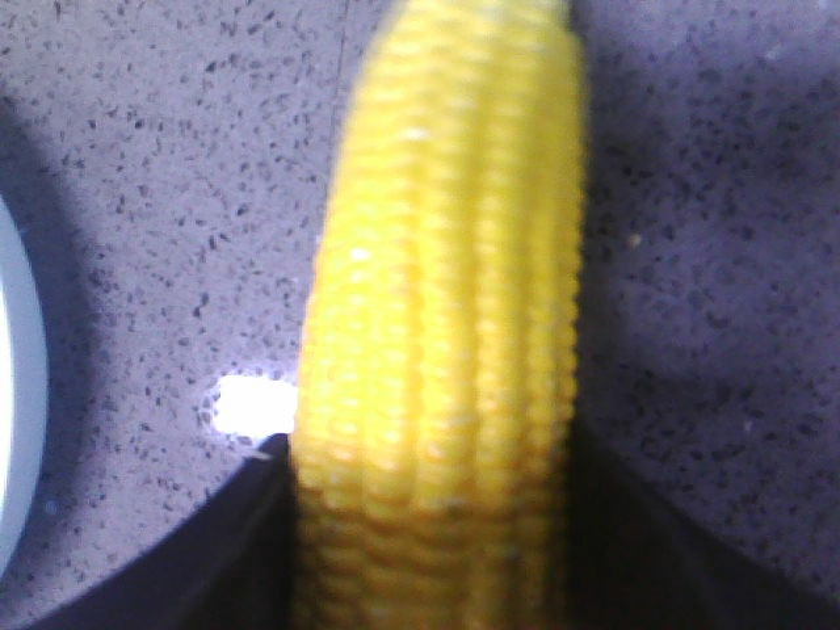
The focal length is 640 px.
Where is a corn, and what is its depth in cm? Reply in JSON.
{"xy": [439, 360], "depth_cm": 9.3}
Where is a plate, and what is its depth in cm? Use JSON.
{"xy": [21, 327], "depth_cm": 14.7}
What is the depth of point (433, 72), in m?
0.100
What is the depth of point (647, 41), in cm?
13.3
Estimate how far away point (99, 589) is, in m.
0.070
